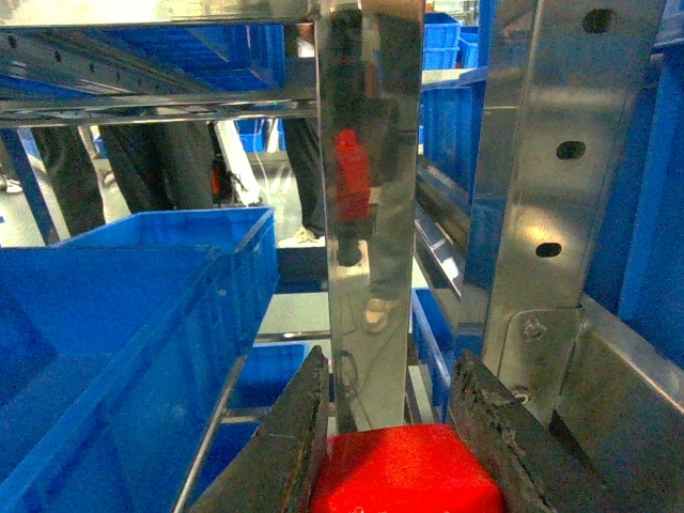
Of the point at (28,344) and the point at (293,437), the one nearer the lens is the point at (293,437).
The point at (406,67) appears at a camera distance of 16 centimeters.
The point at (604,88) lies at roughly 18 centimeters from the camera.
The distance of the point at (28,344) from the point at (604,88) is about 72 centimeters.
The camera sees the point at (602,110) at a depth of 18 centimeters.
